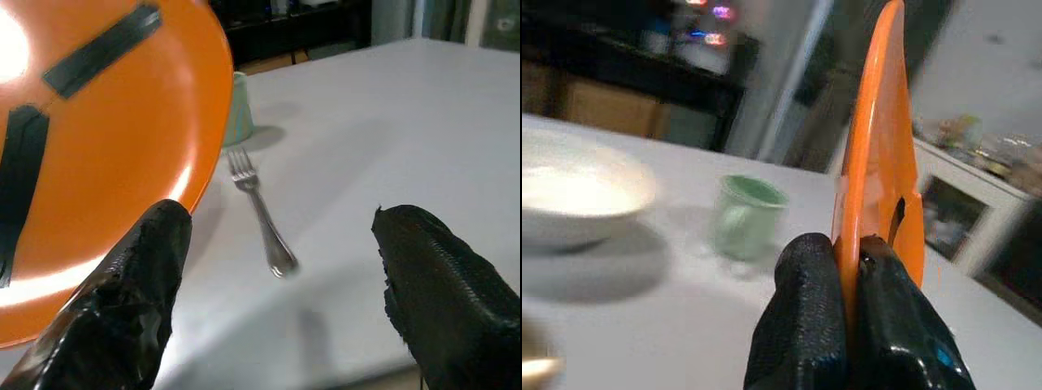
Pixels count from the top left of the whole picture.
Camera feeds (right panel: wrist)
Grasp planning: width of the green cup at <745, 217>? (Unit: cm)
7.2

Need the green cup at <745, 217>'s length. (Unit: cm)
11.1

